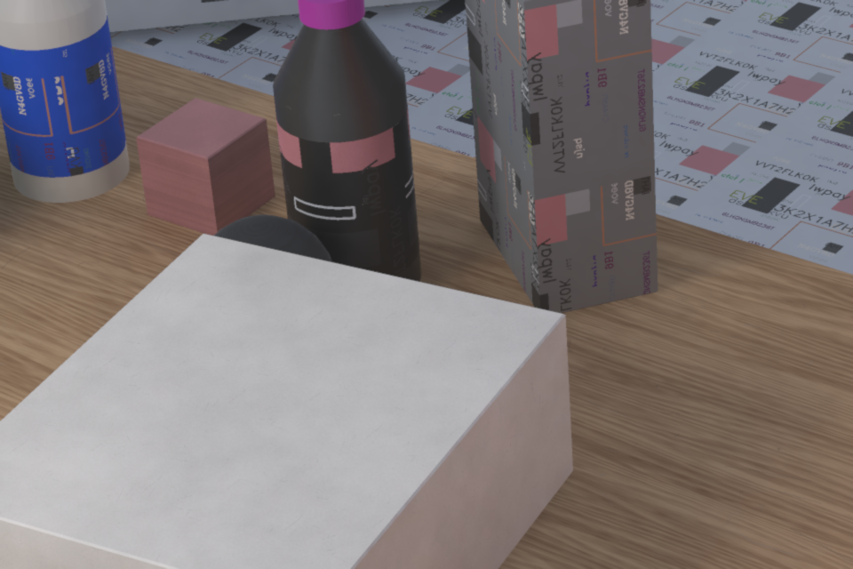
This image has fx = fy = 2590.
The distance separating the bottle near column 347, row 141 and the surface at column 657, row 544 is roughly 245 mm.
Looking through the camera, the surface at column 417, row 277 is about 1243 mm away.
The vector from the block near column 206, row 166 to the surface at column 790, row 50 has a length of 1851 mm.
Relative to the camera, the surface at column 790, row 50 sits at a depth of 3032 mm.
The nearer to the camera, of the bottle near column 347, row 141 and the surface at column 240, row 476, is the surface at column 240, row 476.
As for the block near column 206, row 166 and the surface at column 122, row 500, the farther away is the block near column 206, row 166.
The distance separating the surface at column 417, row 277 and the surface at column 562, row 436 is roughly 178 mm.
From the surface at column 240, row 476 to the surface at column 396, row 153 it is 255 mm.
